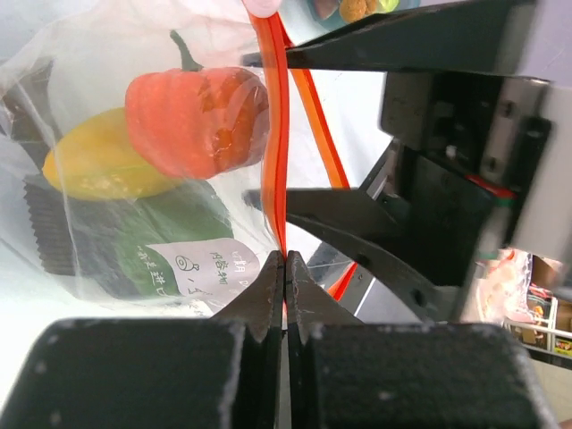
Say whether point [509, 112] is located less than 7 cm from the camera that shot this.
no
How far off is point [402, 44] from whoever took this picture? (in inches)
5.2 in
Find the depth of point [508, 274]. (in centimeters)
86.2 cm
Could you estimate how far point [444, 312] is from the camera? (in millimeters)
151 mm
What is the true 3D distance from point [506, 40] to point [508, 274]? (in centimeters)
91.2 cm
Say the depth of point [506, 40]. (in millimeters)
110 mm
